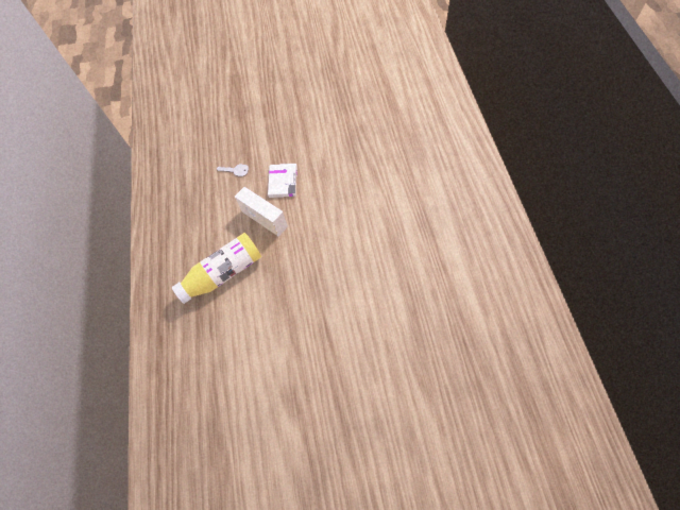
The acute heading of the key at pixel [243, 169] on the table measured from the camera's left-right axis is 9°.
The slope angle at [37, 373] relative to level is 90°.
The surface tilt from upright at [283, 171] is 90°.
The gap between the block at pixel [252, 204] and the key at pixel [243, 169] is 5.6 centimeters.
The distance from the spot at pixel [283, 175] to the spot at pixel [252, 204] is 9.4 centimeters.
